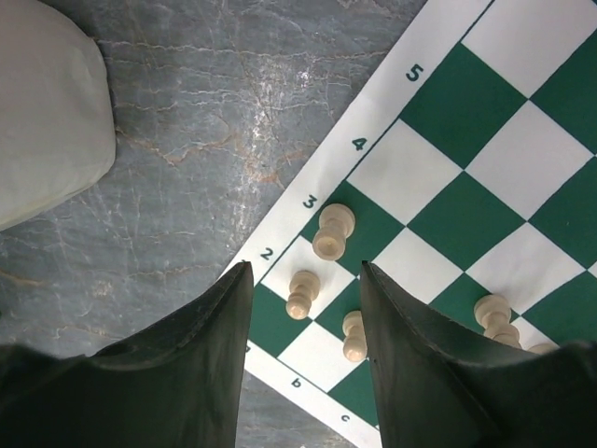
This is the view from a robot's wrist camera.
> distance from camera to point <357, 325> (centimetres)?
20.5 cm.
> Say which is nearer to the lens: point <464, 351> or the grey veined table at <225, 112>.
Point <464, 351>.
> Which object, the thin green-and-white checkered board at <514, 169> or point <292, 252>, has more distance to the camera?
Point <292, 252>.
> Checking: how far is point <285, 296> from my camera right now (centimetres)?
21.9 cm.
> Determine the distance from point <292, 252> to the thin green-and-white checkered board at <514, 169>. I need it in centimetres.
11.0 cm.
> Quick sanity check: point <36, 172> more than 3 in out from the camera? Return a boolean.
True
